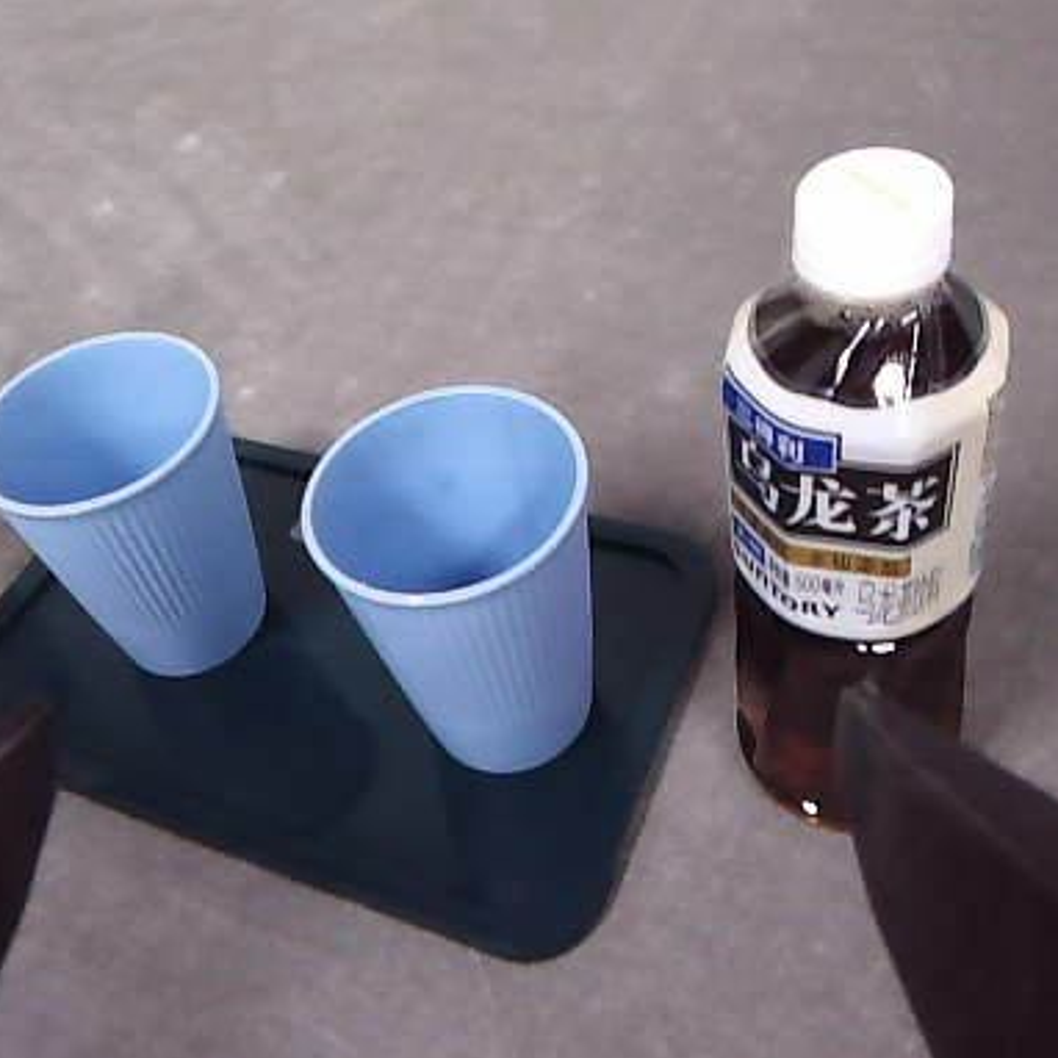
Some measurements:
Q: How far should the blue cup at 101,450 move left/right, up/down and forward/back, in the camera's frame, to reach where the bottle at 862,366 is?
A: Right: 20.9cm, up: 2.0cm, back: 18.5cm.
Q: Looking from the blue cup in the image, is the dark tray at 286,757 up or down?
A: Down.
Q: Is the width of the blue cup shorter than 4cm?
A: No.
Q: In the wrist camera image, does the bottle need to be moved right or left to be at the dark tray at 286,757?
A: Left.
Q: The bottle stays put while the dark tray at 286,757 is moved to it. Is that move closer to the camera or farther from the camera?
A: Closer.
